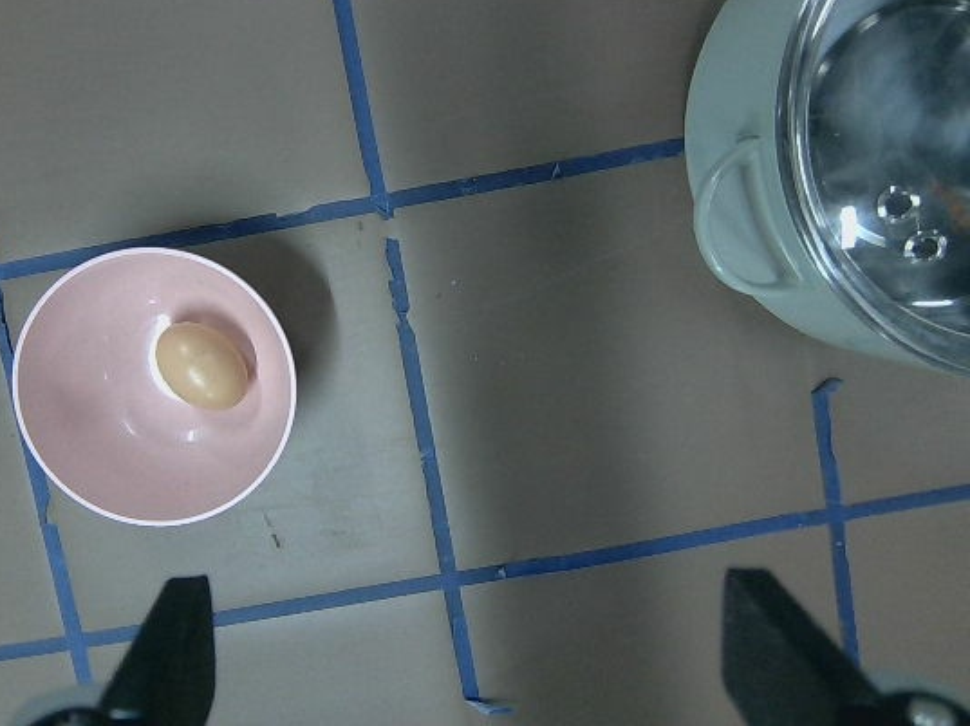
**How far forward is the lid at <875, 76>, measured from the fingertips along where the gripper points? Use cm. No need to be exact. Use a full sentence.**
In the pointing direction, the distance still to close between the jaws and the lid at <875, 76> is 30cm.

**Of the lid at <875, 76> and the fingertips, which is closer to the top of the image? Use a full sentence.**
The lid at <875, 76> is closer to the top edge than the fingertips.

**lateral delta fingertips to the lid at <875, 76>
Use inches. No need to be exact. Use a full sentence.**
The TCP must translate sideways to align with the lid at <875, 76>, by 9in to the right.

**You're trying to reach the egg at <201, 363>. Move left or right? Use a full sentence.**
To grasp the egg at <201, 363>, the jaws have to slide left.

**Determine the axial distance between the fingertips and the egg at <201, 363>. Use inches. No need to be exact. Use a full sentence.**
Moving straight along its axis, the tool tip reaches the level of the egg at <201, 363> after 12in.

